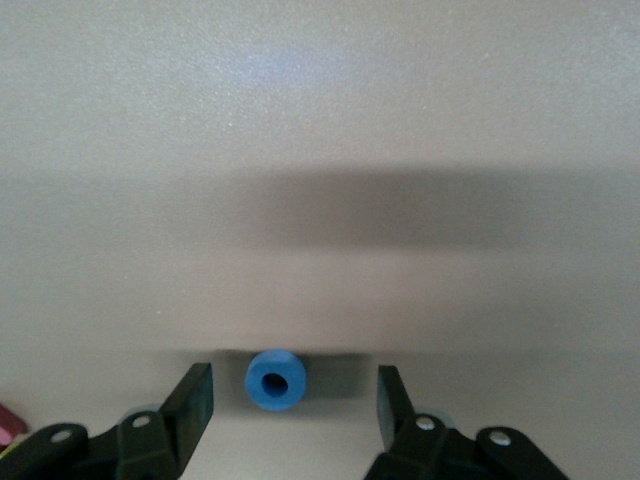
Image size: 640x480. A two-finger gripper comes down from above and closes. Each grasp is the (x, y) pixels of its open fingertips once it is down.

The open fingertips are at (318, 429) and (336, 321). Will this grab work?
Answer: No

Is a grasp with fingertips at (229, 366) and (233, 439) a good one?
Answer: No

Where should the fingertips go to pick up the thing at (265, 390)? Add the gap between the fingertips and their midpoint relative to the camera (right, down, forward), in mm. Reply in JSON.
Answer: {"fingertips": [[223, 361], [330, 388]], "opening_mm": 47, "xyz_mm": [-20, 58, 166]}

